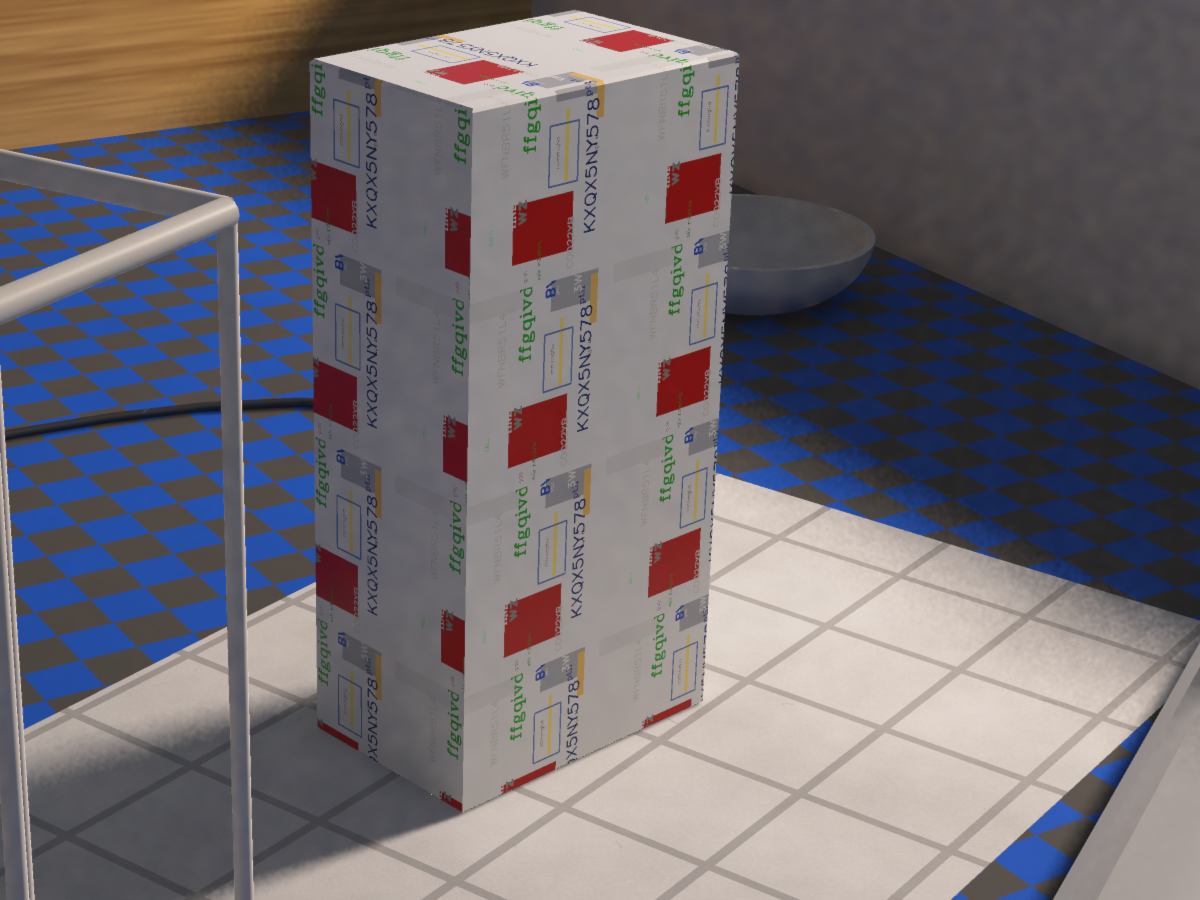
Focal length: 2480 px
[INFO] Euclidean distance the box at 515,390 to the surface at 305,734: 12.6 cm
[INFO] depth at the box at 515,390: 59.0 cm
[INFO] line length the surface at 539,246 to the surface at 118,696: 18.8 cm
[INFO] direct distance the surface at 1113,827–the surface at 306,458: 33.4 cm
